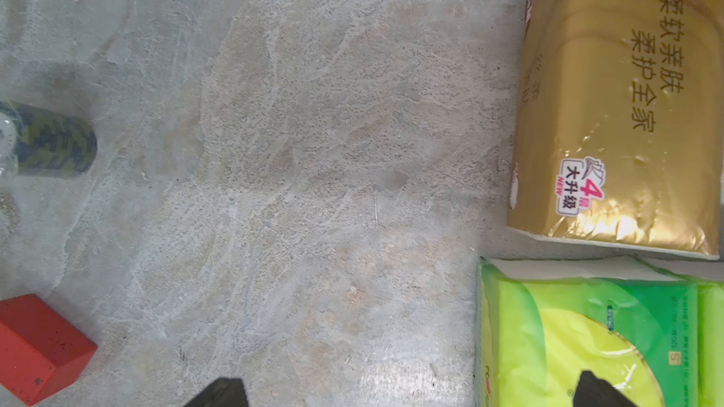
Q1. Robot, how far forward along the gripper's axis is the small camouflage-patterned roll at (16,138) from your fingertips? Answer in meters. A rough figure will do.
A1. approximately 0.12 m

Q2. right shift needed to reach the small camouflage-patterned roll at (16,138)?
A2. no

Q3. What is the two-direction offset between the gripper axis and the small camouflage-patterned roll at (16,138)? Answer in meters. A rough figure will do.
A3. left by 0.21 m, up by 0.02 m

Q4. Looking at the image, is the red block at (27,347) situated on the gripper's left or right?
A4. left

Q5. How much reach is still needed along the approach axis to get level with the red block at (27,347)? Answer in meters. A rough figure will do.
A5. approximately 0.08 m

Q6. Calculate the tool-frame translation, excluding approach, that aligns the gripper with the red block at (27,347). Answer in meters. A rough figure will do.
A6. left by 0.22 m, down by 0.09 m

